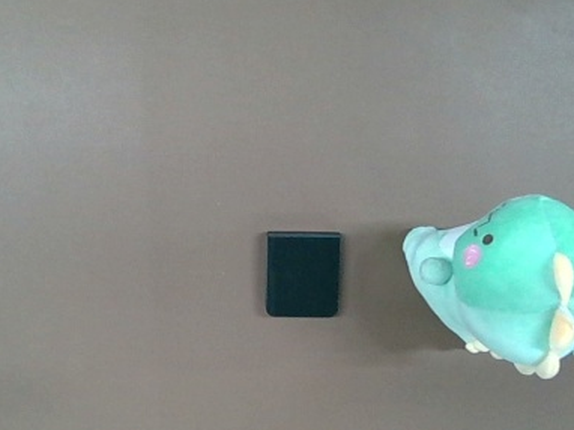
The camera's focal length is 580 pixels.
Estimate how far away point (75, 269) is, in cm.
59.4
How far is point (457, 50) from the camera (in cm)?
54.2
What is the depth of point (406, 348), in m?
0.589
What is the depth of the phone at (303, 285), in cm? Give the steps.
True size ≈ 8.5 cm
Edge pixels: (303, 232), (303, 317)
Apparent size = 317 − 232 = 85 px
Depth = focal length × true size / apparent size = 580 × 8.5 / 85 = 58.0 cm
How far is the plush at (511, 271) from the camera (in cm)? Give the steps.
True size ≈ 12.6 cm
Edge pixels: (492, 211), (544, 377)
Apparent size = √((544 − 492)² + (377 − 211)²) = 174 px
Depth = focal length × true size / apparent size = 580 × 12.6 / 174 = 42.0 cm
